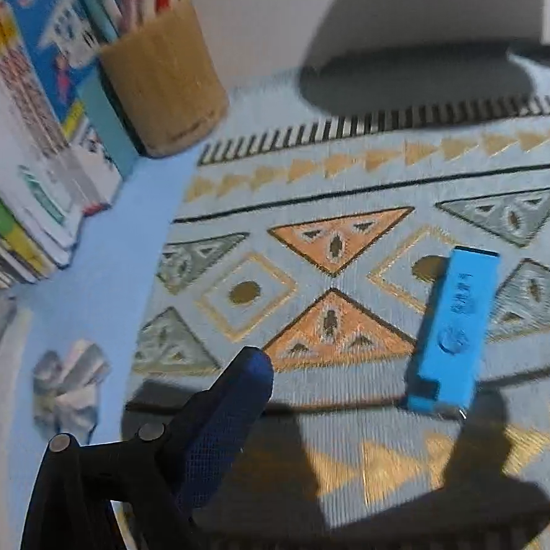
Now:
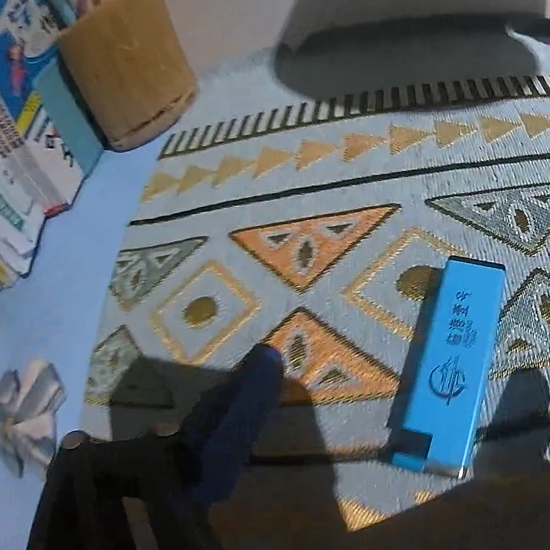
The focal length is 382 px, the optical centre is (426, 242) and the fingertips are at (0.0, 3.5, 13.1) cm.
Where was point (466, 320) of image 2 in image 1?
[467, 294]
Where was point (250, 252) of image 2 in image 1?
[288, 245]
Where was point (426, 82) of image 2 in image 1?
[435, 103]
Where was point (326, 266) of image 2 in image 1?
[353, 256]
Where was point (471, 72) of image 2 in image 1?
[474, 94]
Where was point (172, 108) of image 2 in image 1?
[207, 121]
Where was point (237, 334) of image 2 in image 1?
[278, 311]
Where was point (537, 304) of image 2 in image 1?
[526, 285]
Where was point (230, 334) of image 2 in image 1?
[271, 311]
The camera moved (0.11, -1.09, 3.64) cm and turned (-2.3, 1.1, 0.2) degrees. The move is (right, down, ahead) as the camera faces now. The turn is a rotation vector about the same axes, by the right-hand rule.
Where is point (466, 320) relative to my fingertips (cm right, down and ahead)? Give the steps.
Match in image 1: (467, 294)
Lens distortion: small
Corrected for the turn = (467, 294) rotated by (2.3, -1.1, -0.2) degrees = (460, 278)
Shift in y = 278 - 320 = -42 px
Pixels from centre = 278 - 242 = 36 px
Depth = (focal length * move down - pixels from centre * move ahead) / shift = (382 * (-1.09) - 36 * 3.64) / (-42) = (-416.38 - 131.04) / (-42) = -547.42 / (-42) = 13.0 cm
Right of the camera = (x - centre x) * depth / focal length = (466 - 426) * 13.0 / 382 = 1.4 cm
Down from the camera = (y - centre y) * depth / focal length = (320 - 242) * 13.0 / 382 = 2.7 cm
Offset = (right, down, depth) - fingertips = (1.4, 2.7, 13.0) - (0.0, 3.5, 13.1) = (1.4, -0.8, -0.1) cm
Between the fingers? yes
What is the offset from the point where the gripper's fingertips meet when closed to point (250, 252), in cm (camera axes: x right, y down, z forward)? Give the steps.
Match in image 1: (288, 245)
Lens distortion: too large to triangulate
Depth by eye ≈ 16.6 cm
Right of the camera ≈ -8.2 cm
Down from the camera ≈ 0.5 cm
Offset = (right, down, depth) - fingertips = (-8.2, 0.5, 16.6) - (0.0, 3.5, 13.1) = (-8.2, -3.0, 3.5) cm
Between the fingers? no
